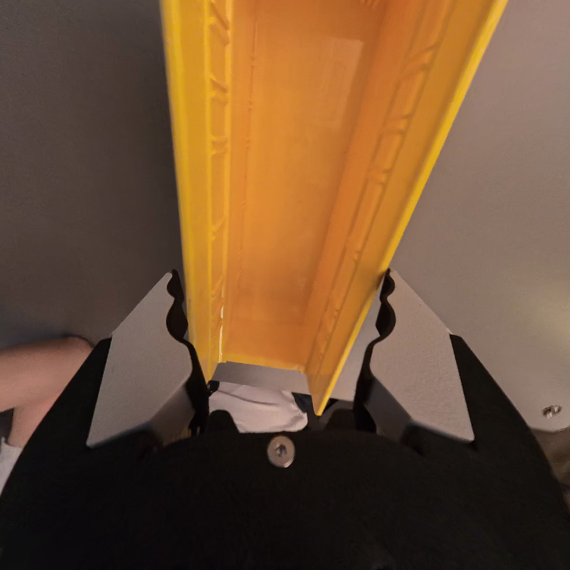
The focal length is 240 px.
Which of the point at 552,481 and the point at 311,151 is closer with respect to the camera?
the point at 552,481

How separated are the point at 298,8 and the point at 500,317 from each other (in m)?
0.45

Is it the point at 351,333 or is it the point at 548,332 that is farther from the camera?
the point at 548,332

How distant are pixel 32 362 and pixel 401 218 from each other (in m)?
0.46

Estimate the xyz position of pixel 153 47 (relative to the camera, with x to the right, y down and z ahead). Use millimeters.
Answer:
(-118, -213, 214)

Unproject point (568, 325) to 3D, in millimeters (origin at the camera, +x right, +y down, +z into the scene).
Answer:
(445, 64, 375)

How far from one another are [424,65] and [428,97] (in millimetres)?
17

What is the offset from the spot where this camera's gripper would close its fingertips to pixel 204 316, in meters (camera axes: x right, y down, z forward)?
(-0.054, 0.035, 0.012)

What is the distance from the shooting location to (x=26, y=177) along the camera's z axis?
27.2 centimetres

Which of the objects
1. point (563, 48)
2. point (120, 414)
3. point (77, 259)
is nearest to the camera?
point (120, 414)

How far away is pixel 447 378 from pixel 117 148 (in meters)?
0.34

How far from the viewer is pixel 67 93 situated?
0.23 metres

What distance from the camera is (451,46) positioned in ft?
0.29

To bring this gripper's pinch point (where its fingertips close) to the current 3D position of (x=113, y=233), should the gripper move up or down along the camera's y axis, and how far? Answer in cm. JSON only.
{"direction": "up", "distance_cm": 5.2}

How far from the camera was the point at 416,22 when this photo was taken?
0.11m

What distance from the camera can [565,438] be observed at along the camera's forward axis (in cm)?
176.4

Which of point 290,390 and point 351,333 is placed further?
point 290,390

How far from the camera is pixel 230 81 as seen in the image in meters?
0.13

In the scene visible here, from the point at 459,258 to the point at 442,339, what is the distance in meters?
0.30

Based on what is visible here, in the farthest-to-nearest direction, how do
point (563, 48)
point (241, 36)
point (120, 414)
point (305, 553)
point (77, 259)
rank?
1. point (77, 259)
2. point (563, 48)
3. point (241, 36)
4. point (120, 414)
5. point (305, 553)

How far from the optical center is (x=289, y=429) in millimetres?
598

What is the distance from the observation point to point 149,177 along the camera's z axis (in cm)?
27.0

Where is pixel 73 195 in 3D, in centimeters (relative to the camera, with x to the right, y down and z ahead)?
(-24.9, -10.6, 28.2)

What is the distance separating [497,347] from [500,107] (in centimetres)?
35.8

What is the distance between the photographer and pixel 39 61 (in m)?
0.22

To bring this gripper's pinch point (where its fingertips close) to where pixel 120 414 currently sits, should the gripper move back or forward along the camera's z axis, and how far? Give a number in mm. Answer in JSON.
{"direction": "back", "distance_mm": 92}

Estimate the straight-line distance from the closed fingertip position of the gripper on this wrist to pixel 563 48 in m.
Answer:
0.32
